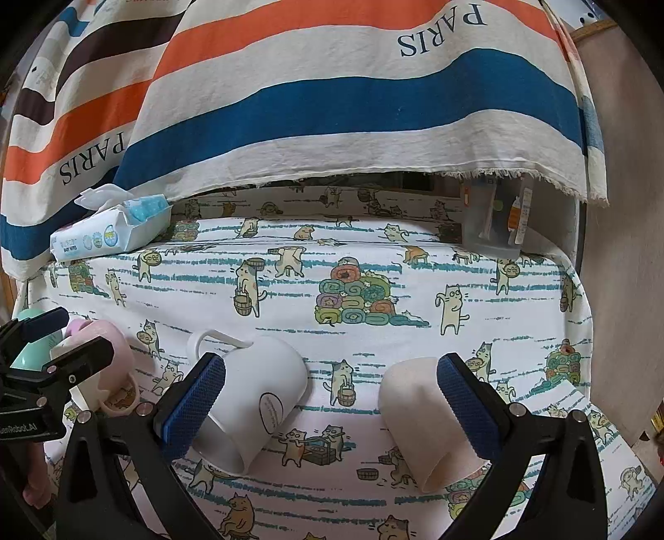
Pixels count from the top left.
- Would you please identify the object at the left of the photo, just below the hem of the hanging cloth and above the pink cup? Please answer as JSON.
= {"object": "pack of wipes or tissues", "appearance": "white and light blue soft packaging with a white sheet sticking out of the top"}
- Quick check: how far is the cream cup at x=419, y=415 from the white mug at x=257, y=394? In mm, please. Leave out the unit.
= 118
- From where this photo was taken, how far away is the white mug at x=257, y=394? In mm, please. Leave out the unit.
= 167
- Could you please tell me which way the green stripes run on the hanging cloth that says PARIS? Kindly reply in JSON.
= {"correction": "The hanging cloth has no green stripes; its stripes are orange, blue and dark brown on an off-white background.", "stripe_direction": "roughly across the cloth, following its folds"}
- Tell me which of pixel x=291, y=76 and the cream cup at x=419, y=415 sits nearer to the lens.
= cream cup at x=419, y=415
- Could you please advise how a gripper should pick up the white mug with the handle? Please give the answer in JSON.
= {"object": "white mug with a handle", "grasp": "Close the jaws gently around opposite sides of the body, or take hold of the handle.", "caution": "The mug is tipped over on soft fabric, so approach slowly to avoid rolling it, and avoid knocking the cup next to it."}
